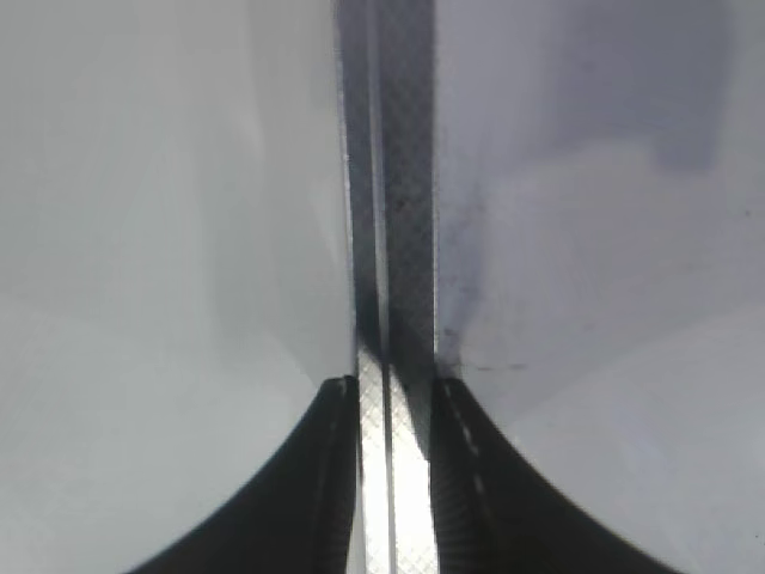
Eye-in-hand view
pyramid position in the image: Not in the image
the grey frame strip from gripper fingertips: 3.8 cm
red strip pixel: No red strip in view
